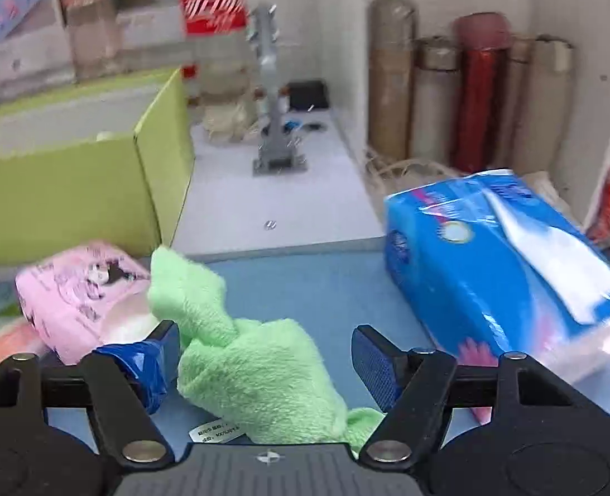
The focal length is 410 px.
1. The pink tissue pack at pixel (83,294) and point (51,337): distance? Answer in inches.
Approximately 1.2 inches.
2. camera to the blue tissue pack at pixel (502,266) distance pls
Answer in inches.
Approximately 7.3 inches.
3. I want to know how far the pink tissue pack at pixel (83,294) is from the camera. Answer in inches.
Approximately 7.8 inches.
4. Can you tell me whether point (80,126) or point (470,209) is closer to the camera?
Point (470,209).
5. Is it the case that point (176,96) is closer to the camera than point (539,351)? Return a boolean.
False
6. Point (239,249) is how far from the camera? Answer in inches.
Approximately 10.9 inches.
7. camera to point (365,13) distance pls
Answer in inches.
Approximately 11.3 inches.
8. What is the distance between the camera and point (51,337)? Answer in inches.
Approximately 7.3 inches.
